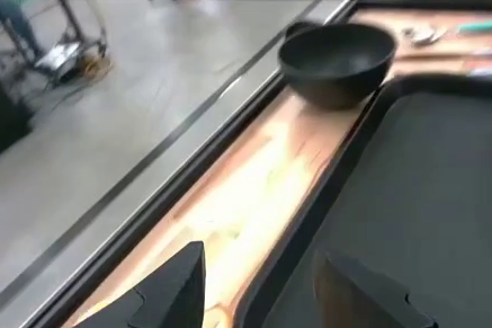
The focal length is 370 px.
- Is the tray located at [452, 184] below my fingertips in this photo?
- No.
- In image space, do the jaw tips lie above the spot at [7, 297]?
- Yes.
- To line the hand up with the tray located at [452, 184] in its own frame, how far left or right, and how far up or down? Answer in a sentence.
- The in-plane displacement from the gripper axis to the tray located at [452, 184] amounts to 224 mm right and 64 mm down.
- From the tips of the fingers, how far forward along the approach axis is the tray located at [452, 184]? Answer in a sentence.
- In the pointing direction, the distance still to close between the jaws and the tray is 261 mm.
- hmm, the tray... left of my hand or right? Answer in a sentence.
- To bring the tool in line with the tray, nudge it right.
